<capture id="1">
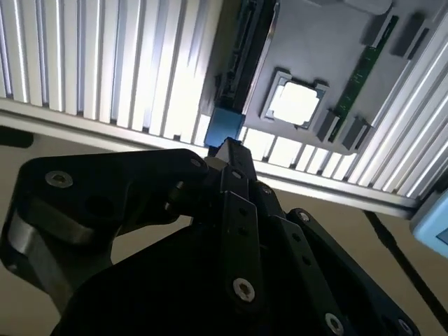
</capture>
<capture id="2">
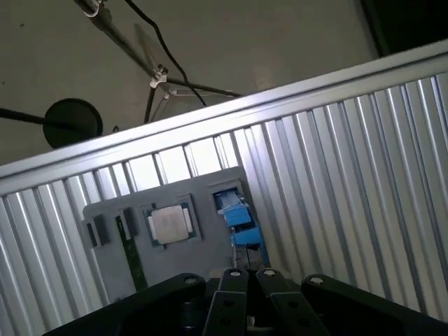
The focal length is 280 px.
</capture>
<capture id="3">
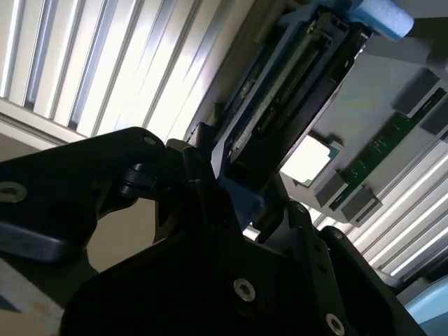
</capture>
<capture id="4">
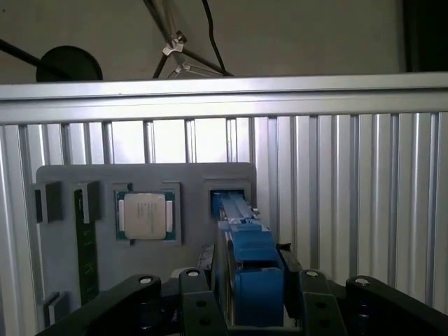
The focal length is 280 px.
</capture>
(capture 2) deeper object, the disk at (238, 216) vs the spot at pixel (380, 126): The spot at pixel (380, 126).
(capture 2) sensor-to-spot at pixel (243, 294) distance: 9.1cm.
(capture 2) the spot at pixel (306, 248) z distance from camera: 34.9cm.
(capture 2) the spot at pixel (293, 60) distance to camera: 115.0cm.
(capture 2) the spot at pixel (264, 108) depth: 34.5cm.
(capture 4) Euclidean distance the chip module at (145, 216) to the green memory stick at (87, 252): 6.3cm.
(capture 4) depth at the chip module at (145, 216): 24.9cm.
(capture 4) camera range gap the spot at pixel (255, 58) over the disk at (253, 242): 93.7cm.
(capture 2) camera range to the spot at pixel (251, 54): 115.0cm.
